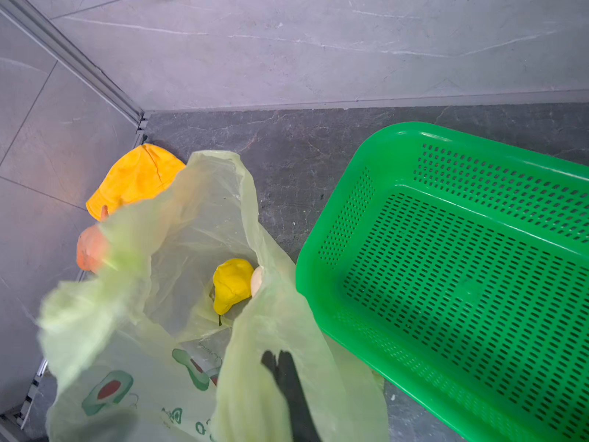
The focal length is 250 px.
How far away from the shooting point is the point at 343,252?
1.222 feet

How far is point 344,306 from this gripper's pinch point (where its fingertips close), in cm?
27.7

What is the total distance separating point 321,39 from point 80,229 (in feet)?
2.204

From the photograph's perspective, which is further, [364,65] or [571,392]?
[364,65]

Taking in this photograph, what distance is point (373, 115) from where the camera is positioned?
17.86 inches

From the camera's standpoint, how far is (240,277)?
346mm

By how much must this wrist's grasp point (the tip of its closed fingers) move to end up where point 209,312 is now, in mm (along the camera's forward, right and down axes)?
(264, -122, 75)

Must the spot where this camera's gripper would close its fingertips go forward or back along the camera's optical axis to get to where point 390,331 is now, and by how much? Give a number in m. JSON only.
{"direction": "forward", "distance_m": 0.241}

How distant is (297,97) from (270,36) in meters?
0.120

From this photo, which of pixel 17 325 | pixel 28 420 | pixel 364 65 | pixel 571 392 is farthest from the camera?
pixel 17 325

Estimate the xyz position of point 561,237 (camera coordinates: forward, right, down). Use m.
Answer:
(0.312, 0.317, 0.018)

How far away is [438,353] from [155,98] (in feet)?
2.482

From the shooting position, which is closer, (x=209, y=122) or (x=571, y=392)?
(x=571, y=392)

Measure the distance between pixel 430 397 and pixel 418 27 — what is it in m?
0.412

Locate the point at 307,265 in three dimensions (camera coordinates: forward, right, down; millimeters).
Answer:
(302, 15, 50)

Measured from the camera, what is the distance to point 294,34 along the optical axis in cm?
38.9

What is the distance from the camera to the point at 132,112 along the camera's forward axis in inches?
26.09

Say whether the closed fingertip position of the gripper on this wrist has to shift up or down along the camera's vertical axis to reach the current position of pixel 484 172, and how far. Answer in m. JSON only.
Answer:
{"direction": "up", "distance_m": 0.104}

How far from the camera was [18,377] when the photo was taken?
1.659 feet

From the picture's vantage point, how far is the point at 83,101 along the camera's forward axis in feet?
1.852

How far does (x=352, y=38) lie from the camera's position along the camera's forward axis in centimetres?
37.5

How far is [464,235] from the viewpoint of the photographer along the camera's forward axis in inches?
13.97

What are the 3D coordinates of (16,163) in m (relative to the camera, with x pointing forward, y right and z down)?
(0.468, -0.561, -0.108)

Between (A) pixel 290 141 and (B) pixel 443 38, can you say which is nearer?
(B) pixel 443 38

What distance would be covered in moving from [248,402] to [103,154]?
0.753m

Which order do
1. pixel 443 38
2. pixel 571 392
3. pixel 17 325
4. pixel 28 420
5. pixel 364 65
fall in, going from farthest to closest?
pixel 17 325 → pixel 28 420 → pixel 364 65 → pixel 443 38 → pixel 571 392

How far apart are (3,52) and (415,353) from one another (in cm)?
83.8
